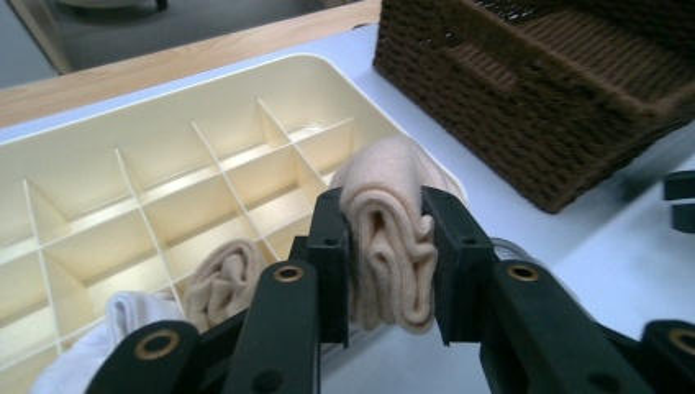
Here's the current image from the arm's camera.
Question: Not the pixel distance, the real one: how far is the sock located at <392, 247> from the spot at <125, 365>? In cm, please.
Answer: 5.6 centimeters

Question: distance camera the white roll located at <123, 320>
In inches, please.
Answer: 6.6 inches

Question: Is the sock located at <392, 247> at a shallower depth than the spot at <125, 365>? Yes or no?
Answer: no

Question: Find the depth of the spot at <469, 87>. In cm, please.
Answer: 31.8 centimeters

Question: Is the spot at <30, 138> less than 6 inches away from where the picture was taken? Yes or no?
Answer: no

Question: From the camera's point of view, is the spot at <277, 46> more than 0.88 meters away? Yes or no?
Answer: no

